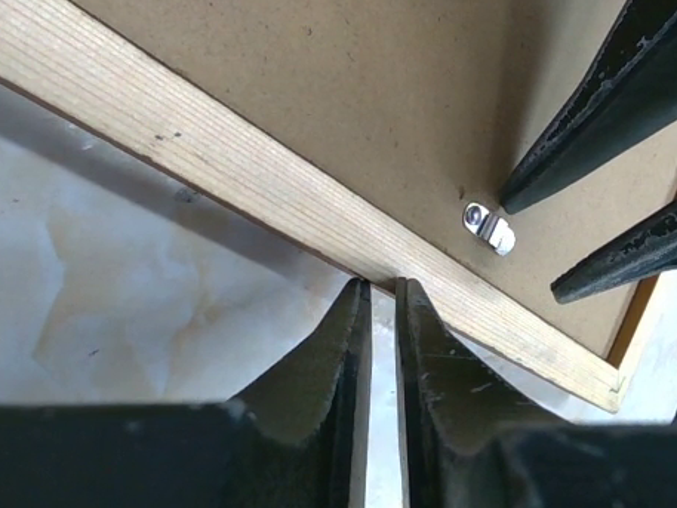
Fingertips: closer than 3 centimetres to the small metal clip?
Answer:
no
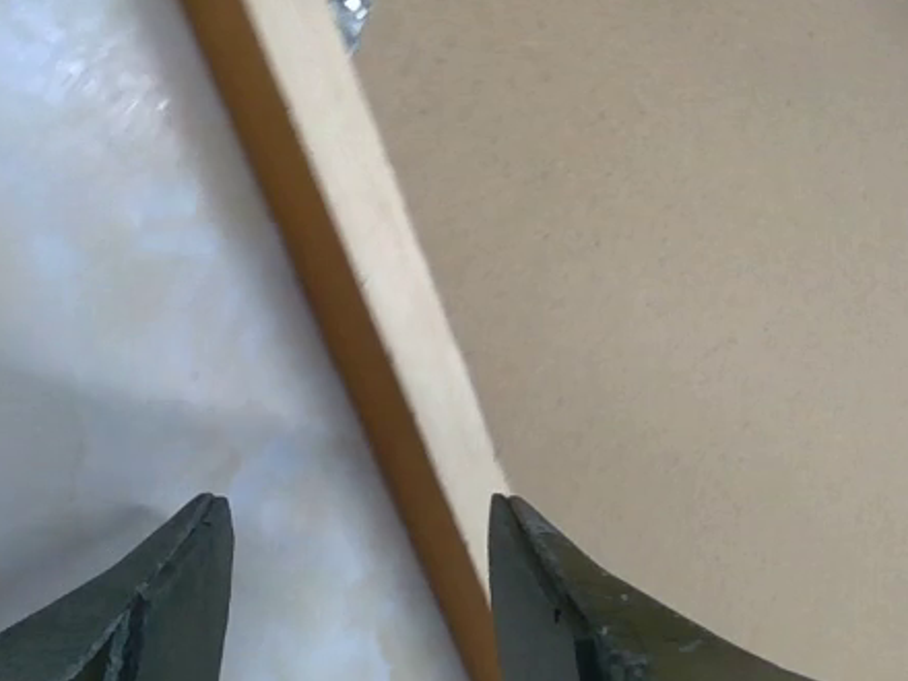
Fingertips: closer than 7 centimetres to the small metal clip @ (353, 3)?
Answer:
no
